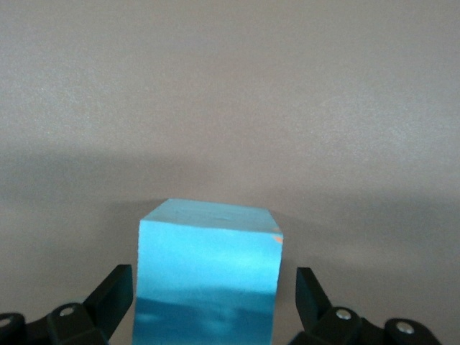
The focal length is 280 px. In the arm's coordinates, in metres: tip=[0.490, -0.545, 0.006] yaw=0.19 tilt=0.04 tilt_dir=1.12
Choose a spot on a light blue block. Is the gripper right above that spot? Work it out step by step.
Light blue block: at (209, 281)
Spot straight below the gripper: (214, 280)
Error right in the picture ≈ 0.000 m
Error up in the picture ≈ 0.021 m
Picture right, in the arm's axes = (cos(yaw), sin(yaw)) = (cos(0.19), sin(0.19)) = (0.982, 0.189)
Picture up, in the arm's axes = (-sin(yaw), cos(yaw)) = (-0.189, 0.982)
Move = error right × picture right + error up × picture up = 0.000 × (0.982, 0.189) + 0.021 × (-0.189, 0.982) = (-0.004, 0.021) m
Goal = tip + move = (0.490, -0.545) + (-0.004, 0.021) = (0.486, -0.524) m
Distance to move = √((-0.004)² + 0.021²) = 0.021 m
Lined up (within 0.02 m)? 0.021 ≥ 0.02, so no
